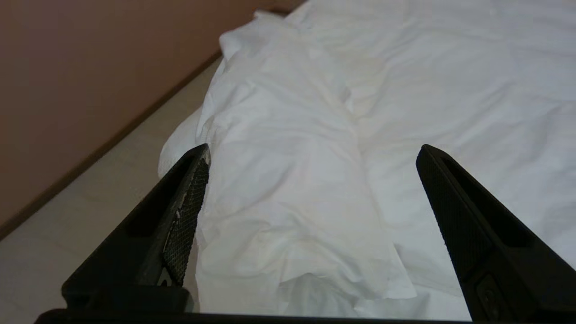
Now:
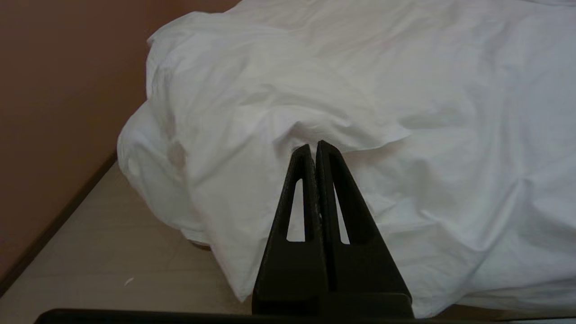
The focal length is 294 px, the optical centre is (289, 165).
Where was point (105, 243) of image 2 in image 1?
[137, 179]
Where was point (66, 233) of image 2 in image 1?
[109, 155]
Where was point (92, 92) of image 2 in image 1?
[163, 24]
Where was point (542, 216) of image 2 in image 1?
out of view
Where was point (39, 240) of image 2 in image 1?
[86, 155]
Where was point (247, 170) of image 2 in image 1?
[247, 298]
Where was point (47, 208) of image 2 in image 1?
[98, 128]
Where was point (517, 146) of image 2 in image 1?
out of view
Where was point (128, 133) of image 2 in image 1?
[173, 146]
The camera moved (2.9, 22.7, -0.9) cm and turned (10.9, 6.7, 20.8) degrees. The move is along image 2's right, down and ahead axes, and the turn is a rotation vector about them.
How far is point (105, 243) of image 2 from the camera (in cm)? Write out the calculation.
In image 1: (137, 179)
Lens distortion: small
Corrected for the turn = (137, 179) rotated by (-10.9, -6.7, -20.8) degrees = (110, 305)
Disparity in y = 305 - 243 = 62 px
Pixels from centre = 305 - 165 = 140 px
Depth = (focal length * move down - pixels from centre * move ahead) / disparity = (294 * 22.7 - 140 * (-0.9)) / 62 = (6673.8 - (-126)) / 62 = 6799.8 / 62 = 109.7 cm
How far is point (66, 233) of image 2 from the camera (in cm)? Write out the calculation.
In image 1: (109, 155)
Lens distortion: small
Corrected for the turn = (109, 155) rotated by (-10.9, -6.7, -20.8) degrees = (71, 291)
Disparity in y = 291 - 233 = 58 px
Pixels from centre = 291 - 165 = 126 px
Depth = (focal length * move down - pixels from centre * move ahead) / disparity = (294 * 22.7 - 126 * (-0.9)) / 58 = (6673.8 - (-113.4)) / 58 = 6787.2 / 58 = 117.0 cm
